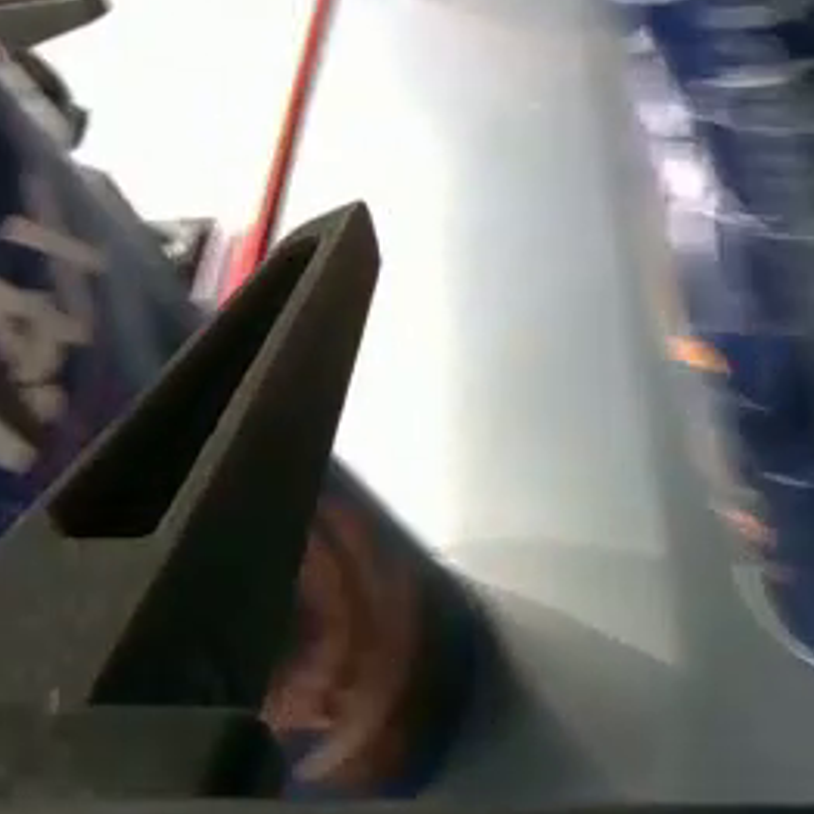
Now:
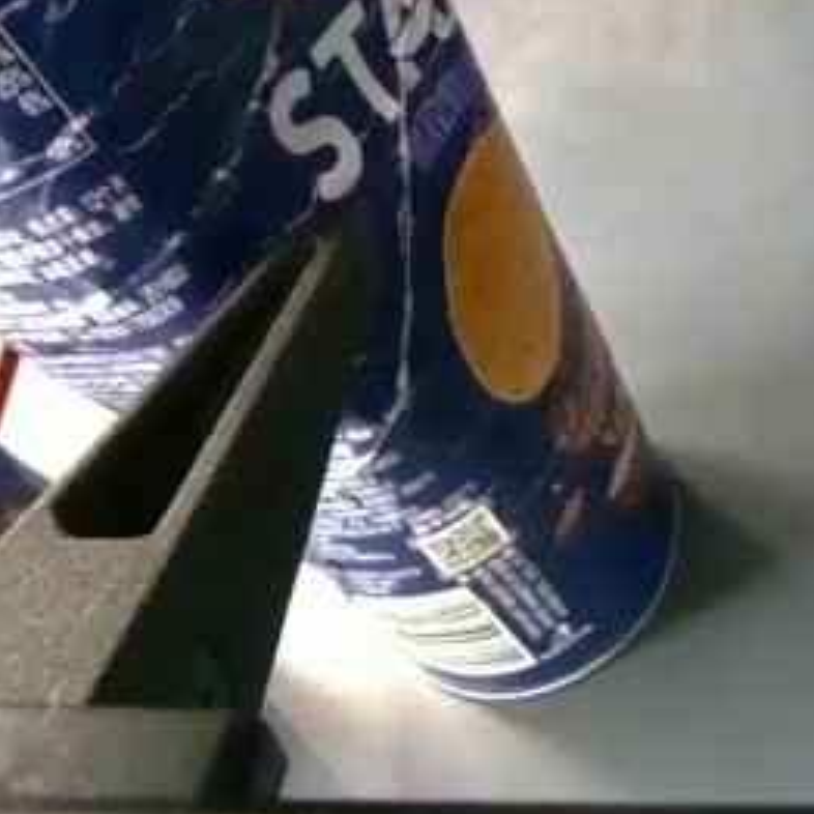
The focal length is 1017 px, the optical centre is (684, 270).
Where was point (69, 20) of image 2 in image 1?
moved
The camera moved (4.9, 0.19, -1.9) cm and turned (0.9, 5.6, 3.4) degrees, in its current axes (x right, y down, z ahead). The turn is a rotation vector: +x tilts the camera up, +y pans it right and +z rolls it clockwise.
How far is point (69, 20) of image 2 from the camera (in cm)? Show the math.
Match in image 1: it moved, so can't triangulate
Depth by eye: about 9.3 cm
